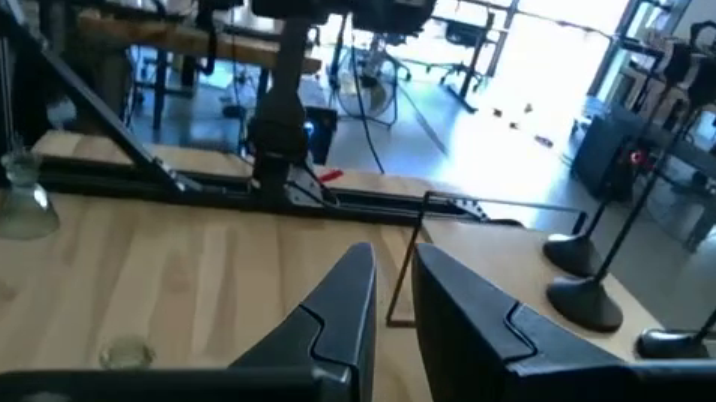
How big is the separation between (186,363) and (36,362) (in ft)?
0.42

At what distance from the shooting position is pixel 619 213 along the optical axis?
10.741 ft

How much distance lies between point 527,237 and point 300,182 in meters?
0.36

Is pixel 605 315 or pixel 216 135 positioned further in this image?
pixel 216 135

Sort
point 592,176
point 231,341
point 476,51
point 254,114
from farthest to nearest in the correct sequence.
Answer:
1. point 476,51
2. point 592,176
3. point 254,114
4. point 231,341

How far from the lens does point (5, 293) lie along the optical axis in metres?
0.50

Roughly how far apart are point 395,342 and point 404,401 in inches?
3.17

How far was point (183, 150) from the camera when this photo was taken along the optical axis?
0.84m

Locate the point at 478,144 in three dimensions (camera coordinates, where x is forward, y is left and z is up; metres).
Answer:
(3.855, -0.949, 0.447)

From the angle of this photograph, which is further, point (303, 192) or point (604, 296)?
point (303, 192)

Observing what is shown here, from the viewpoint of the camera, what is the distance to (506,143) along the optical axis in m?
4.05

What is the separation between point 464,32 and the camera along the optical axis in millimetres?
4821

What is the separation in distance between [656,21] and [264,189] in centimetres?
491.3

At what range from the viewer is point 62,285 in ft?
1.72

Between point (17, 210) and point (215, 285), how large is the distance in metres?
0.25

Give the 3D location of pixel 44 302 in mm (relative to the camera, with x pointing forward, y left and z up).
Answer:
(502, 323, -104)

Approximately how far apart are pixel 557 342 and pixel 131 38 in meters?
1.73

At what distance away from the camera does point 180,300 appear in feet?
1.80

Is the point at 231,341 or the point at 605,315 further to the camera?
the point at 231,341

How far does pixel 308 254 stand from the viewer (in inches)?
26.79

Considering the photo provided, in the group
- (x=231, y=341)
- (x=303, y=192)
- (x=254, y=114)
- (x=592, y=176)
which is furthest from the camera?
(x=592, y=176)

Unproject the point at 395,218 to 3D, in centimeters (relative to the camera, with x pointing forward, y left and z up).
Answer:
(80.1, -6.1, -2.7)

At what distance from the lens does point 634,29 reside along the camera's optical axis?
4639mm
